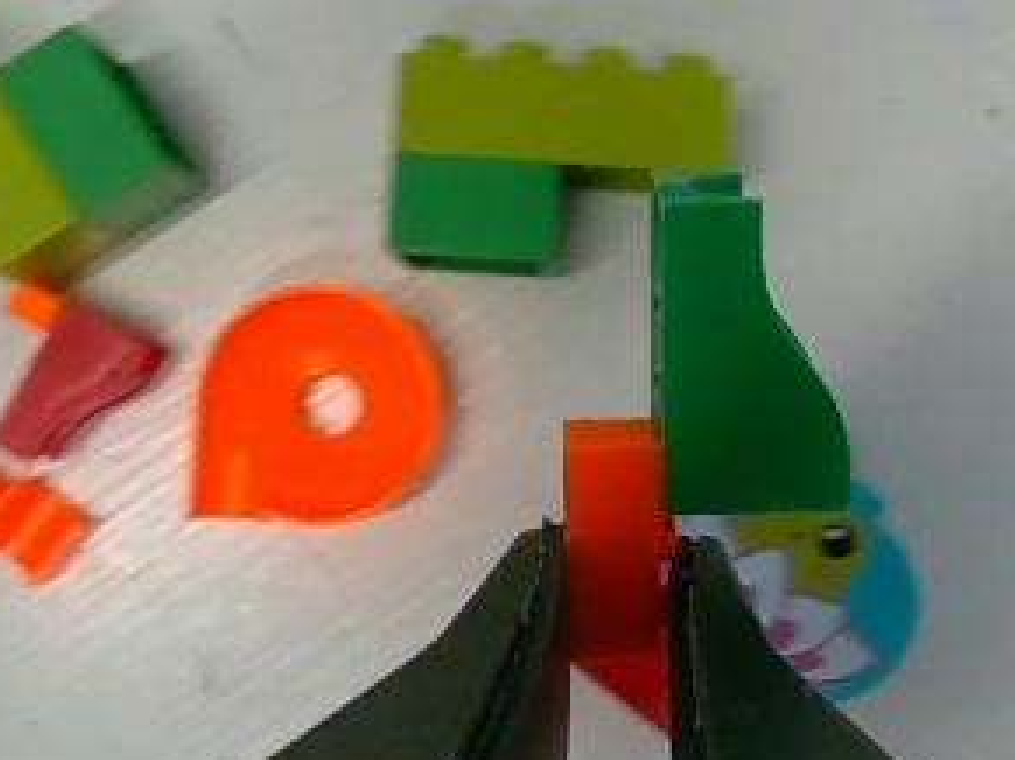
Give me the longest visible dimension of the small green brick seen at column 460, row 211.

End to end, the small green brick seen at column 460, row 211 spans about 3.2 centimeters.

How wide is the small green brick seen at column 460, row 211, so I know how far to open the claw?

The width of the small green brick seen at column 460, row 211 is 2.1 centimeters.

Not the pixel distance, the real one: how far is the small green brick seen at column 460, row 211 from the dark green lego seen at column 747, row 415?

As the crow flies, the small green brick seen at column 460, row 211 to the dark green lego seen at column 747, row 415 is 14.1 centimeters.

hey which is further back, the small green brick seen at column 460, row 211 or the dark green lego seen at column 747, row 415

In terms of distance to the camera, between the small green brick seen at column 460, row 211 and the dark green lego seen at column 747, row 415 the larger belongs to the small green brick.

